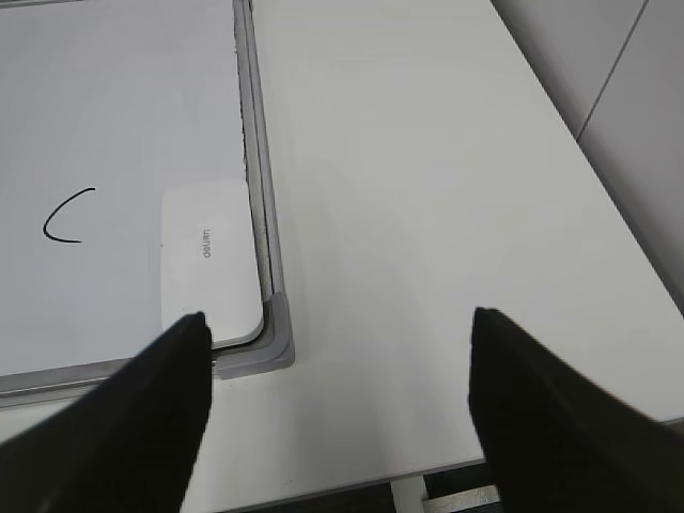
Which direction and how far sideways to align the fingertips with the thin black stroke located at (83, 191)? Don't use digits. Nineteen centimetres to the left.
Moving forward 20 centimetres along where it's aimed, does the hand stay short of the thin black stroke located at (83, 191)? Yes.
